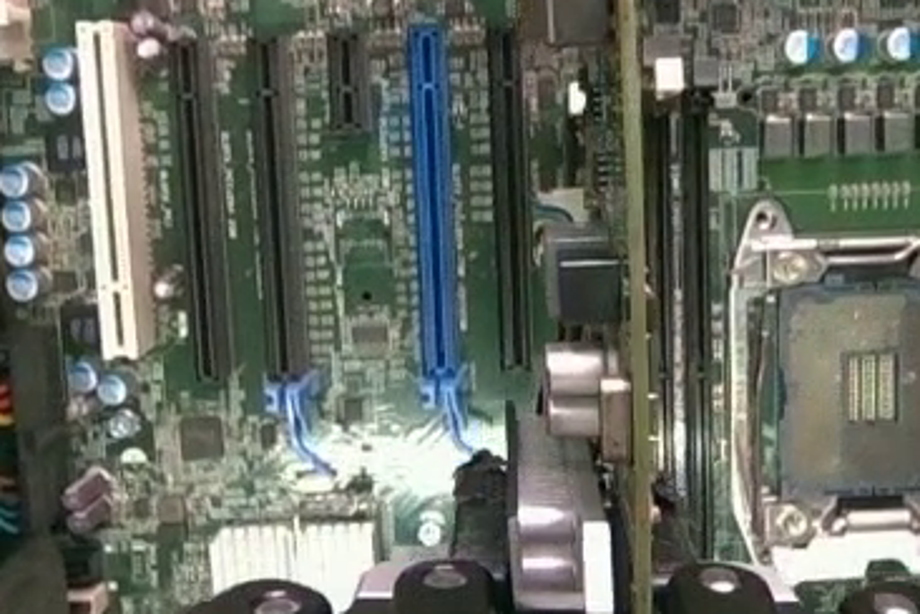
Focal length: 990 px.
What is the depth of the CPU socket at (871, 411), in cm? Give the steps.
True size ≈ 8.1 cm
Edges: (865, 236), (876, 533)
Apparent size = √((876 − 865)² + (533 − 236)²) = 297 px
Depth = focal length × true size / apparent size = 990 × 8.1 / 297 = 27.0 cm
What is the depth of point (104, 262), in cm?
25.0
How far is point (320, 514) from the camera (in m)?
0.27
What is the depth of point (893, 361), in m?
0.27
